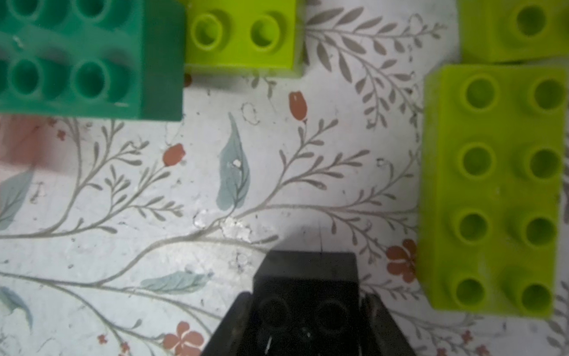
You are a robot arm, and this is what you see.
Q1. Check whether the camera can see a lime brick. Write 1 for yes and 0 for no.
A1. 1

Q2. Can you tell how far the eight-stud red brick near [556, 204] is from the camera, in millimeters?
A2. I can't spot any eight-stud red brick.

